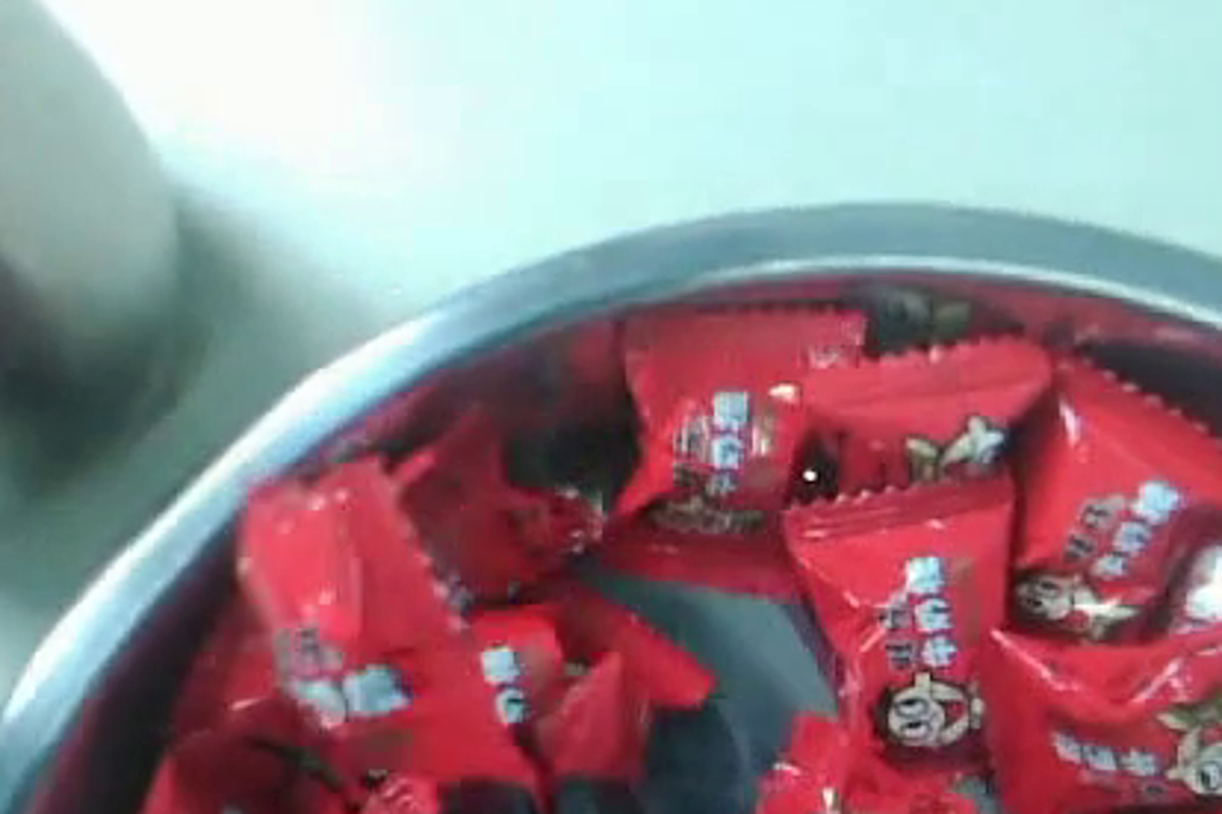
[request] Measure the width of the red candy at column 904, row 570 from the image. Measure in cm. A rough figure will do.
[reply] It measures about 2 cm.
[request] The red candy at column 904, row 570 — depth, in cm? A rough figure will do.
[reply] Around 18 cm.
